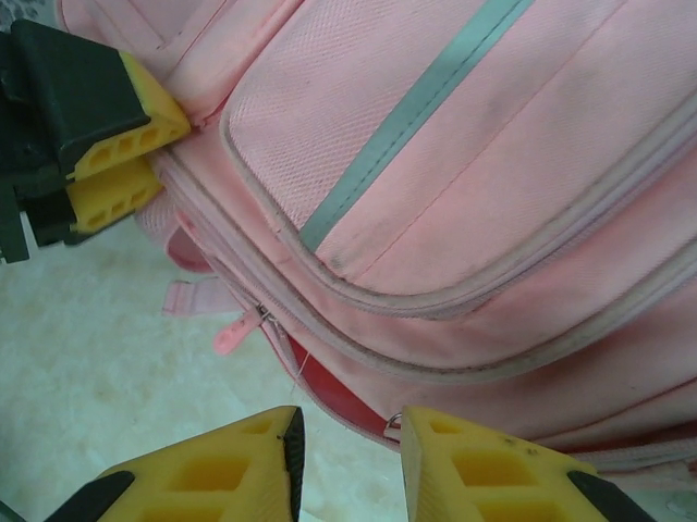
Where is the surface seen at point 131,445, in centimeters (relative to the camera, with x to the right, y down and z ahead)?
(-14.6, 12.1, 28.4)

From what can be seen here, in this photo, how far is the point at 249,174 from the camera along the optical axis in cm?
17.6

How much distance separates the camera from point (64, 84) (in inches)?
6.16

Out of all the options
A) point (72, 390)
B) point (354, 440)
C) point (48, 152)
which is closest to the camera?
point (48, 152)

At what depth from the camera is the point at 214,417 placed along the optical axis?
0.263 metres

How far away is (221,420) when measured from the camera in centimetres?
26.0

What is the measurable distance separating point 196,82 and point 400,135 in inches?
4.42

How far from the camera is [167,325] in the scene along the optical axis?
0.308 metres

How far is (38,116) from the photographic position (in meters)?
0.155

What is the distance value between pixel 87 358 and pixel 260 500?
340 millimetres

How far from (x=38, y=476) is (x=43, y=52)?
11.99 inches

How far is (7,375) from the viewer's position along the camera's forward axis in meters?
0.375

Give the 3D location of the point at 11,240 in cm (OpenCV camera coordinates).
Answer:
(-13.7, -1.0, 17.2)

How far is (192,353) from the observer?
11.35 inches

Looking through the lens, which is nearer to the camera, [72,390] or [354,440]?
[354,440]

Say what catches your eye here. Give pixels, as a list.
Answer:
- small metal ring [391,426]
- bag [468,162]

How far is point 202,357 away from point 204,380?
0.61 inches

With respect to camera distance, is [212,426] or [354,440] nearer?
[354,440]
